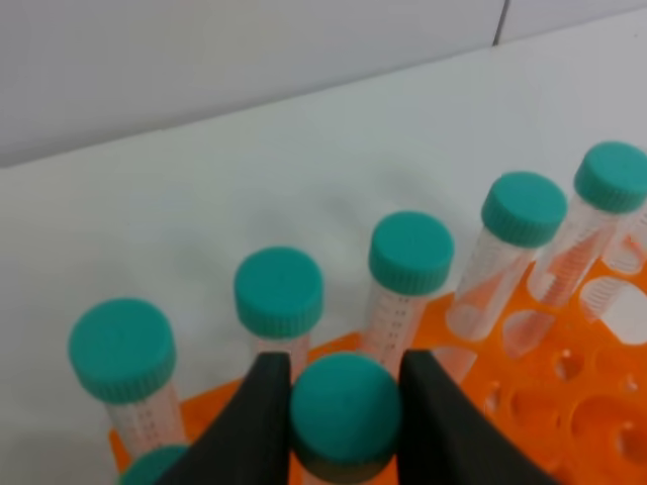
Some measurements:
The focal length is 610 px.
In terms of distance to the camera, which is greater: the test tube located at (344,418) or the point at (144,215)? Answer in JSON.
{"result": "point at (144,215)"}
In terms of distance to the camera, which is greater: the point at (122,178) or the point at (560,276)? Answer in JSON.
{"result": "point at (122,178)"}
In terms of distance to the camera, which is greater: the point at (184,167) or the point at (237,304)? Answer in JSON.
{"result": "point at (184,167)"}
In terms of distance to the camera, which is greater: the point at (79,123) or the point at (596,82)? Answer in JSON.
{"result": "point at (596,82)"}
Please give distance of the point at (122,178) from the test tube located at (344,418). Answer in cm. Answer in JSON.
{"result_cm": 26.2}
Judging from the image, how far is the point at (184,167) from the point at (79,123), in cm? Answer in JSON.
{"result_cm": 6.0}
